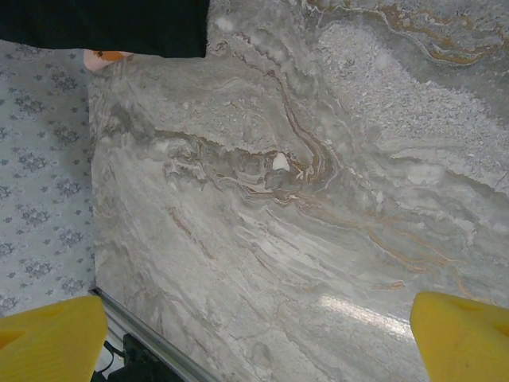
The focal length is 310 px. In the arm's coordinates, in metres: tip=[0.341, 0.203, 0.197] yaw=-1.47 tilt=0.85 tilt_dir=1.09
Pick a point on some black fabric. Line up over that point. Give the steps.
Black fabric: pixel (167, 28)
Spot straight below the gripper: (431, 233)
Gap right in the picture ~ -0.286 m
Gap up in the picture ~ 0.238 m
Picture right, in the arm's axes = (cos(yaw), sin(yaw)) = (cos(-1.47), sin(-1.47)) = (0.101, -0.995)
Picture up, in the arm's axes = (-sin(yaw), cos(yaw)) = (0.995, 0.101)
Move = gap right * picture right + gap up * picture up = -0.286 * (0.101, -0.995) + 0.238 * (0.995, 0.101) = (0.208, 0.309) m
Goal = tip + move = (0.341, 0.203) + (0.208, 0.309) = (0.549, 0.512) m
Distance to move = sqrt(0.208**2 + 0.309**2) = 0.372 m
Lined up before the move (within 0.02 m)? 0.372 >= 0.02, so no
